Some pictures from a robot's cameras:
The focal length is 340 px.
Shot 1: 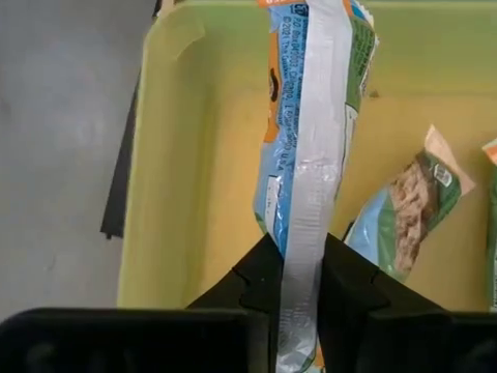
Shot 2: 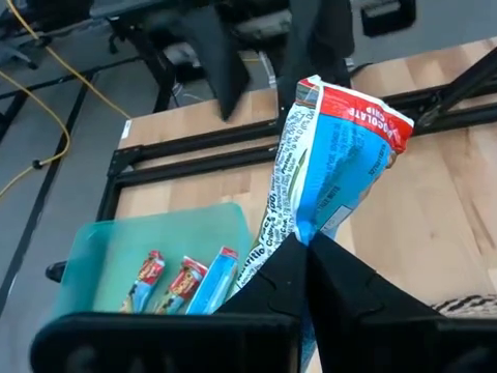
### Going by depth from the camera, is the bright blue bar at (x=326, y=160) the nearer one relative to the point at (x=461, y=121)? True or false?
True

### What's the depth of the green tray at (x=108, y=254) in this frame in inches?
About 20.4 inches

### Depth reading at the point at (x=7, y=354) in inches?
About 59.9 inches

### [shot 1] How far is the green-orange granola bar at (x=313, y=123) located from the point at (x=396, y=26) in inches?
About 2.8 inches

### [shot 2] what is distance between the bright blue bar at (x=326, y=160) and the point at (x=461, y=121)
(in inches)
About 18.5 inches

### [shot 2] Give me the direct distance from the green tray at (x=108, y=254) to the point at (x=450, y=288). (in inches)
About 18.4 inches

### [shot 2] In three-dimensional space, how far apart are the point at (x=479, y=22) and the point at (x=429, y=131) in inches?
About 62.3 inches

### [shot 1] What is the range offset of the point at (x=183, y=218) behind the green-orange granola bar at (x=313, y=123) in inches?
About 3.4 inches

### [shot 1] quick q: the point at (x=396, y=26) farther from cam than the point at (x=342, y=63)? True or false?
True

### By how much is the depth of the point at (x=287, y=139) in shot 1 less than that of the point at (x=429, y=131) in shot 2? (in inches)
15.6 inches

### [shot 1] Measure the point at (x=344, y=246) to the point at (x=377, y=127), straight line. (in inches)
About 3.7 inches

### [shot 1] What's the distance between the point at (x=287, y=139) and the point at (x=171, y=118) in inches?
About 3.2 inches

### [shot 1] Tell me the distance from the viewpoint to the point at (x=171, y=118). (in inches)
About 5.8 inches

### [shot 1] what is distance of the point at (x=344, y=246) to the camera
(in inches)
About 3.5 inches

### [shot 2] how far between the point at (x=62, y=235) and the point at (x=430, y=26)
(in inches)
About 86.8 inches

